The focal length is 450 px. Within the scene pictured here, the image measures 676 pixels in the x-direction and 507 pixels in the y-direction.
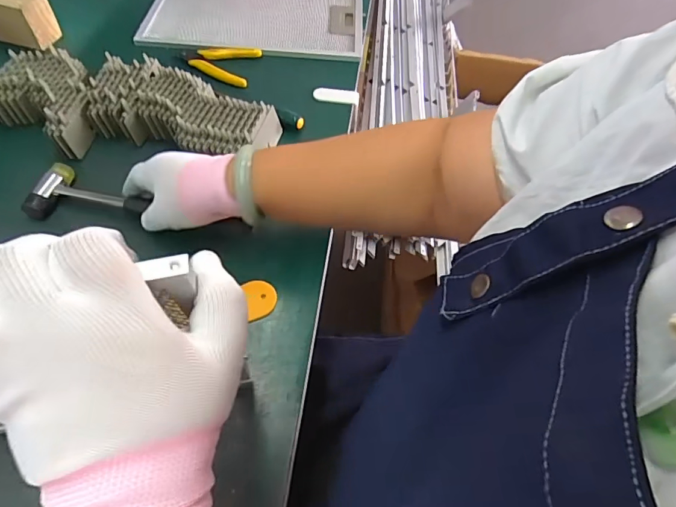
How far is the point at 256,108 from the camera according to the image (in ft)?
1.63

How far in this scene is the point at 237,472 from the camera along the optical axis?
36.2cm

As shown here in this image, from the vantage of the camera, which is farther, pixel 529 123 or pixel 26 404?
pixel 529 123

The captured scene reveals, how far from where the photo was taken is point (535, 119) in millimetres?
262

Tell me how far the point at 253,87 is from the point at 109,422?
1.871 ft

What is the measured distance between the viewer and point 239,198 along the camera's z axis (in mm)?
394

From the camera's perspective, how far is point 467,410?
217 millimetres

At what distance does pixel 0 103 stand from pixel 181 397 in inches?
20.00

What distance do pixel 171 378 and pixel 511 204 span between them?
211 millimetres

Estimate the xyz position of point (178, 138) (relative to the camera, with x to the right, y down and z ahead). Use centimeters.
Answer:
(-17.7, -12.8, 48.3)

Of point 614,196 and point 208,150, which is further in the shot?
point 208,150

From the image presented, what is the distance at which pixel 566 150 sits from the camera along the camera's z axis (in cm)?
23.8

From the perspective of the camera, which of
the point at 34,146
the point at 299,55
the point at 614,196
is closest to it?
the point at 614,196

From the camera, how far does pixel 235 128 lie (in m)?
0.48

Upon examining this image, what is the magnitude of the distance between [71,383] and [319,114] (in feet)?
1.59

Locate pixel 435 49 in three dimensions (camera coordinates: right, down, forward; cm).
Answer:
(21.6, -44.9, 93.7)

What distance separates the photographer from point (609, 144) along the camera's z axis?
0.22 m

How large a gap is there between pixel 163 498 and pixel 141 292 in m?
0.08

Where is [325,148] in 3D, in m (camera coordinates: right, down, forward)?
(-0.010, -0.090, 0.372)

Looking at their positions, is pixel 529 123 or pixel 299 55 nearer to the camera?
pixel 529 123

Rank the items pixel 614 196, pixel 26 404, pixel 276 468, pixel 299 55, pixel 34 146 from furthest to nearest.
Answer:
pixel 299 55 > pixel 34 146 > pixel 276 468 > pixel 614 196 > pixel 26 404

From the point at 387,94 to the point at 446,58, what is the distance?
247 millimetres

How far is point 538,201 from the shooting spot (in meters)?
0.25
